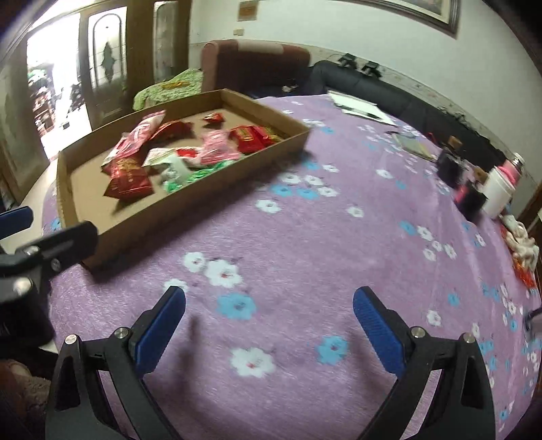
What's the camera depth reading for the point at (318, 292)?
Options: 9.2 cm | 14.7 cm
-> 14.7 cm
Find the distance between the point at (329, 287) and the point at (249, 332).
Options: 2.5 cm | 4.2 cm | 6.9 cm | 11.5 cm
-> 6.9 cm
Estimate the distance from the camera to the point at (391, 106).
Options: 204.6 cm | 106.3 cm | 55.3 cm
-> 106.3 cm
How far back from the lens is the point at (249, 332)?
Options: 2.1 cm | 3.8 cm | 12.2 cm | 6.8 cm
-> 12.2 cm
